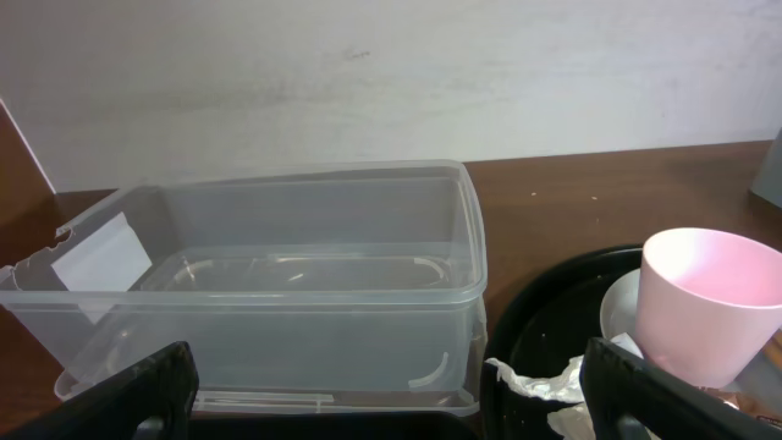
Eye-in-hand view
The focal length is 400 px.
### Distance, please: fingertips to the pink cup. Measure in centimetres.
About 22.7 cm.

